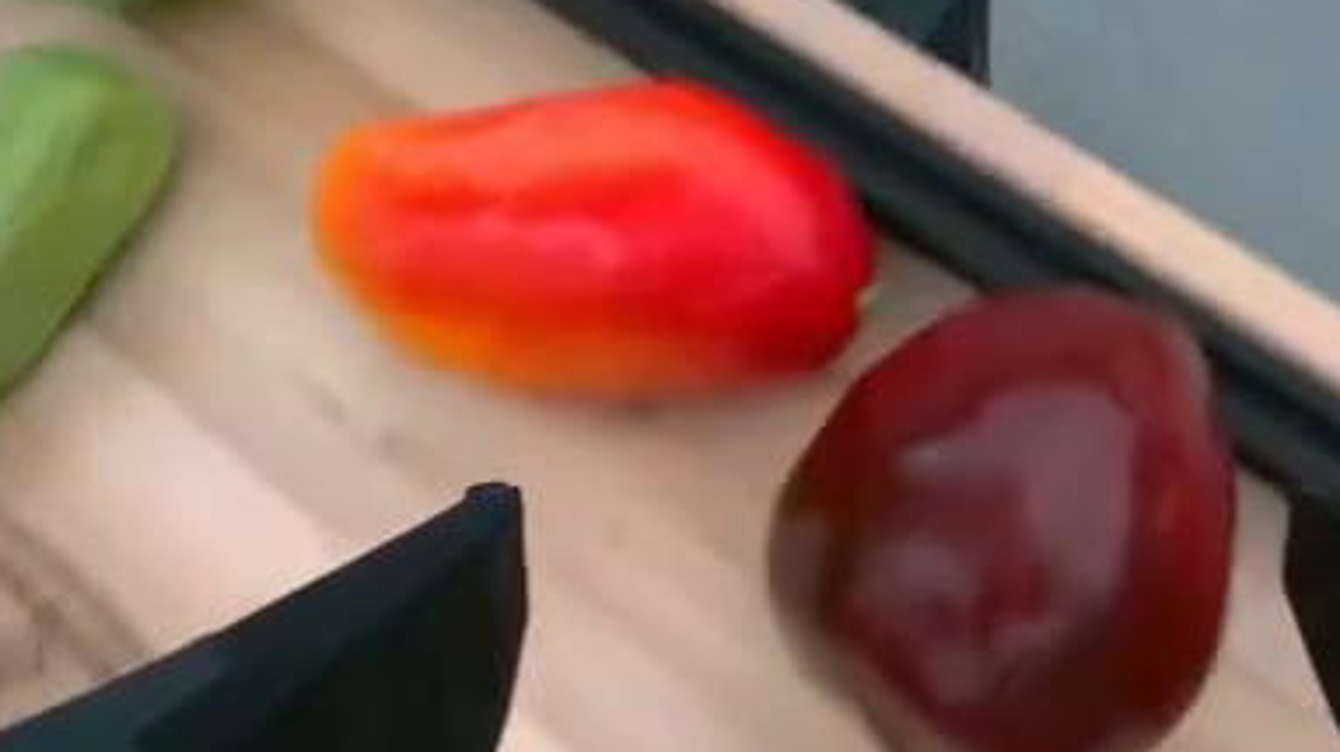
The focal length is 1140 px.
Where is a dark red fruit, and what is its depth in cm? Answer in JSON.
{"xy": [1009, 540], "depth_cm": 17.6}
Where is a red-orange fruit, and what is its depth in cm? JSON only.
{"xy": [596, 229], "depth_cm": 21.7}
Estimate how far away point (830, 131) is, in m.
0.258
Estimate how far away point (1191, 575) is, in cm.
18.0
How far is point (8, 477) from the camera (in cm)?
27.3
